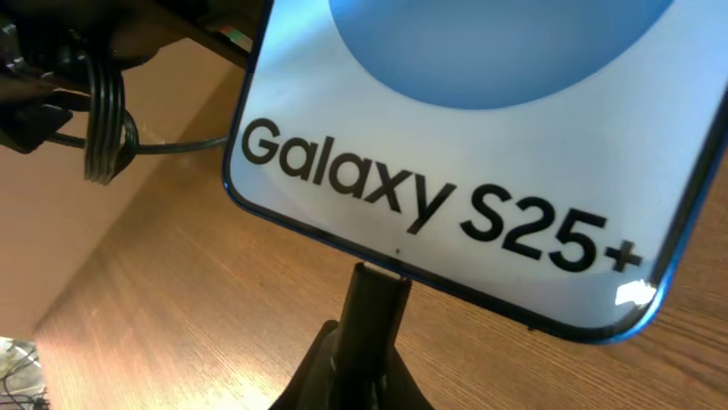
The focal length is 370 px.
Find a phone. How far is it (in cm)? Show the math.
Location: (479, 138)
Edges: (223, 171), (713, 171)
Span in the image = 713 - 223 = 490 px
Physical span ≈ 7.6 cm
Distance from the camera = focal length · physical span / span in the image = 370 · 7.6 / 490 = 5.7 cm
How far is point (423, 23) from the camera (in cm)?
6.0
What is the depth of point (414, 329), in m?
0.295
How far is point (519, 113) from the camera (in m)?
0.055
